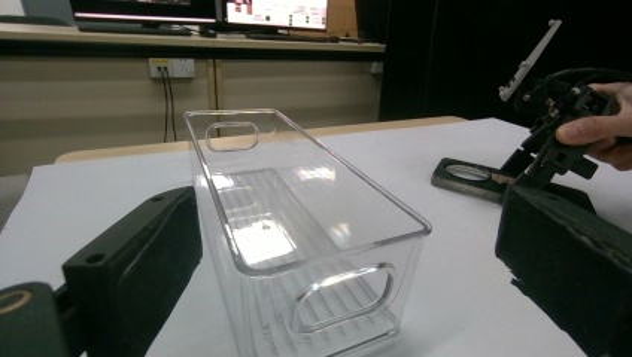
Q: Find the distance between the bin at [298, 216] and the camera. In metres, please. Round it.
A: Roughly 0.29 metres from the viewpoint.
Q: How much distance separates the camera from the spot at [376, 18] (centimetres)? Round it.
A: 219 centimetres or so.
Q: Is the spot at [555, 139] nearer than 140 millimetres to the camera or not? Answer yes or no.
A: no
